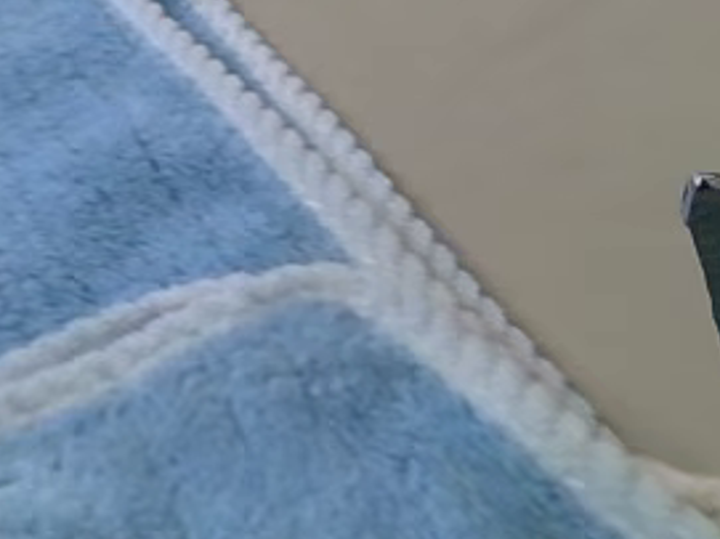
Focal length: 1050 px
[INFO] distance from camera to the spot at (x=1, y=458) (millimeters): 157
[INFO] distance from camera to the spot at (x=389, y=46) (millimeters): 224
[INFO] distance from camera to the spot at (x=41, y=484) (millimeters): 154
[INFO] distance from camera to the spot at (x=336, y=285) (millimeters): 173
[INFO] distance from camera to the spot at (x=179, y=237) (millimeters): 189
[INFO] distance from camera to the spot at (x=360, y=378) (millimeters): 162
